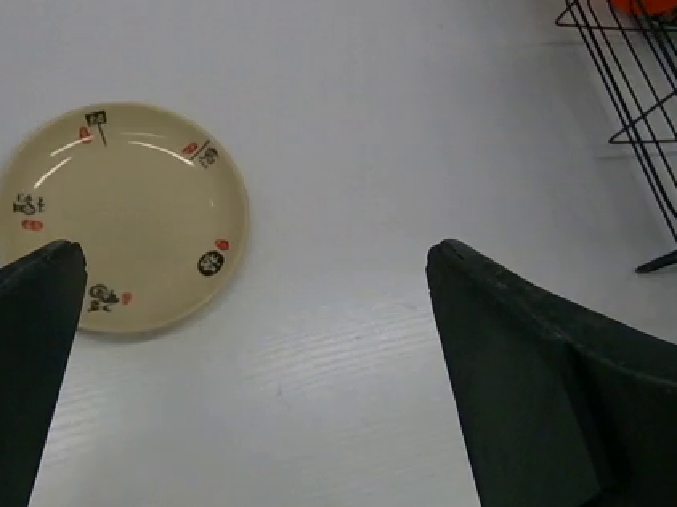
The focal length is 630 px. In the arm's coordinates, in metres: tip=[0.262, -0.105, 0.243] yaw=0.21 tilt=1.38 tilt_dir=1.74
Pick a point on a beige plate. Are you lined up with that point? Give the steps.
Beige plate: at (121, 178)
Spot straight below the gripper: (175, 400)
Offset right in the picture ~ -0.044 m
Offset up in the picture ~ 0.132 m
Picture right, in the arm's axes = (cos(yaw), sin(yaw)) = (cos(0.21), sin(0.21)) = (0.978, 0.208)
Picture up, in the arm's axes = (-sin(yaw), cos(yaw)) = (-0.208, 0.978)
Move = offset right * picture right + offset up * picture up = -0.044 * (0.978, 0.208) + 0.132 * (-0.208, 0.978) = (-0.070, 0.120) m
New position = tip + move = (0.262, -0.105) + (-0.070, 0.120) = (0.192, 0.015) m
Distance to move = sqrt((-0.070)**2 + 0.120**2) = 0.139 m
Lined up (within 0.02 m)? 0.139 >= 0.02, so no
